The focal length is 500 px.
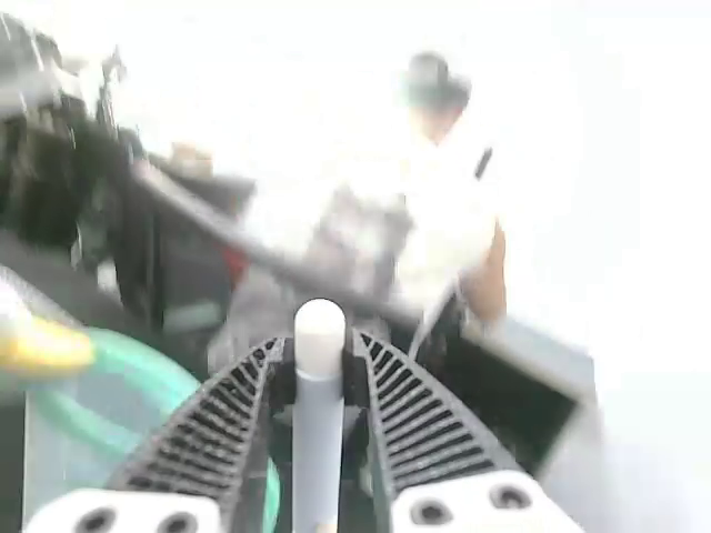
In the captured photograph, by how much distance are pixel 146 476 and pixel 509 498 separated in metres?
0.06

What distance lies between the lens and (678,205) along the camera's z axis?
1268 millimetres

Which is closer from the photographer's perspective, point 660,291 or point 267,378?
point 267,378

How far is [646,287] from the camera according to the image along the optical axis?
1.30m

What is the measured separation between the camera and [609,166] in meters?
1.38

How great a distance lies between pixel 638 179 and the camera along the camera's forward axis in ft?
4.38

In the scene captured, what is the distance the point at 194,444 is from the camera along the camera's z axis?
0.292 feet

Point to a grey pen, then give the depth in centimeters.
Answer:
(318, 421), 13.2 centimeters

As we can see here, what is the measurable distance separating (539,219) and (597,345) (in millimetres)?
386

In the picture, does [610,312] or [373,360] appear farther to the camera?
[610,312]

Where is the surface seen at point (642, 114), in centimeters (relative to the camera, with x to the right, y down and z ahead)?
(73.5, -40.4, 133.7)

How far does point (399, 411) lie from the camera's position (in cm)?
9.9

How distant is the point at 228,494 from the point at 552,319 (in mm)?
1457

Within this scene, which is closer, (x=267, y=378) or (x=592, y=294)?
(x=267, y=378)

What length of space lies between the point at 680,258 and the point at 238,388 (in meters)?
1.41

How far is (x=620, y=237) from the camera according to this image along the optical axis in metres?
1.35

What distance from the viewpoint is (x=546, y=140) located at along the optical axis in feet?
4.82

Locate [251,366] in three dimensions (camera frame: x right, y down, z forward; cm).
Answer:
(-2.6, 2.3, 11.5)
